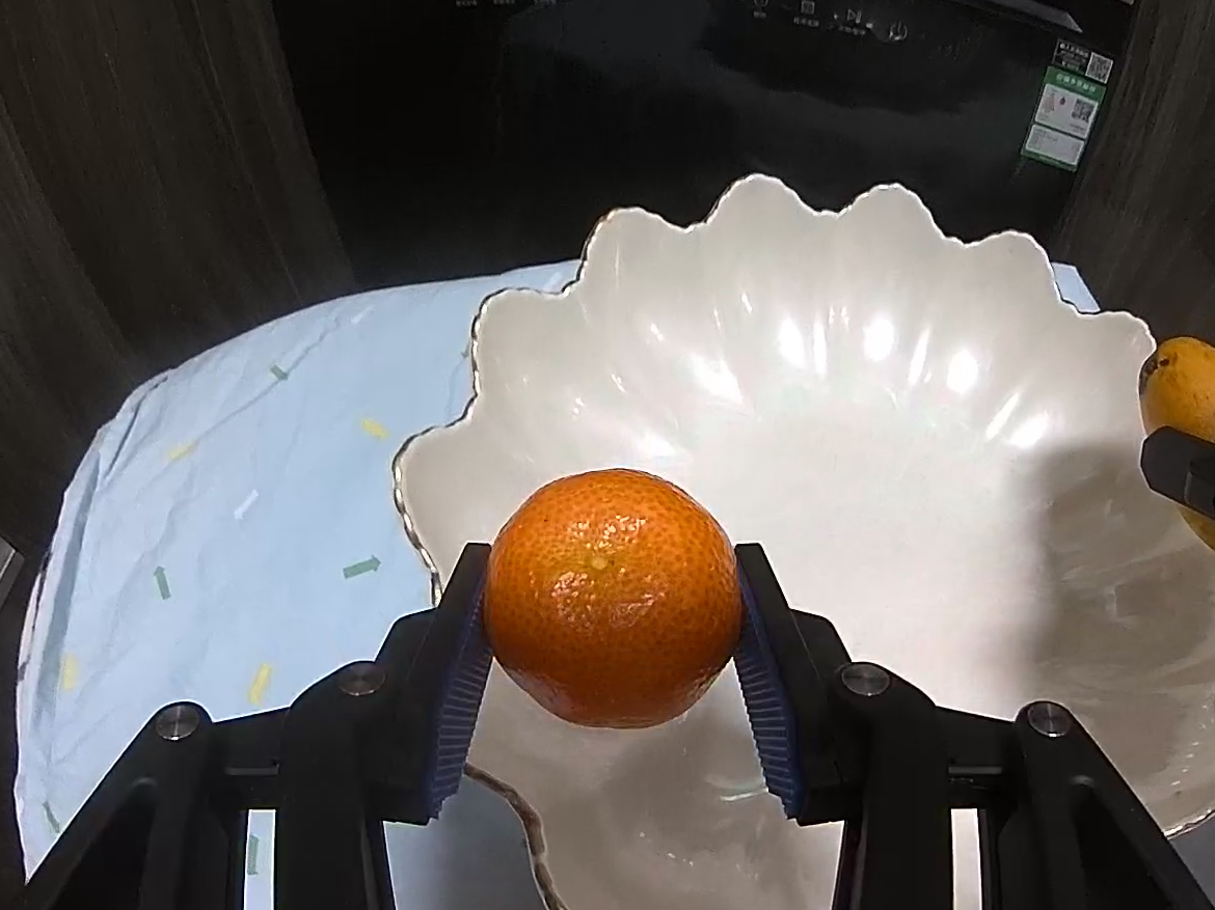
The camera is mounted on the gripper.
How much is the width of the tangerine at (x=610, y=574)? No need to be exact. 4 cm
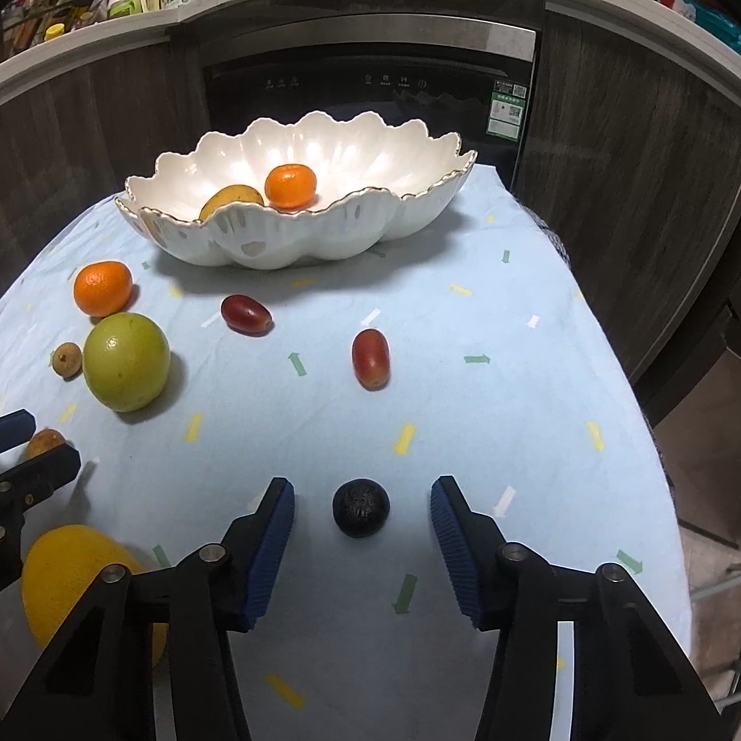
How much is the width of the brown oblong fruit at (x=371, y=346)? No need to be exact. 2 cm
